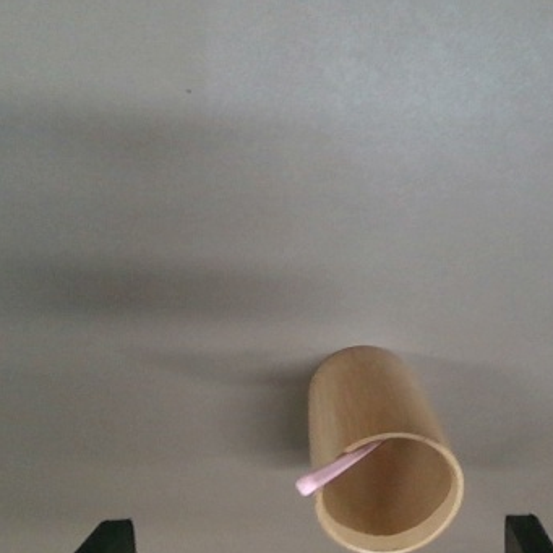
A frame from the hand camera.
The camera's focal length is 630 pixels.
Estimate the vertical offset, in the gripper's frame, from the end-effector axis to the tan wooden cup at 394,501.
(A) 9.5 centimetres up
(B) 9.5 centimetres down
B

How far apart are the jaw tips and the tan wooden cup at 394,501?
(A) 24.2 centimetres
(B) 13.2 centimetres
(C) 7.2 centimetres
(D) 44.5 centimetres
A

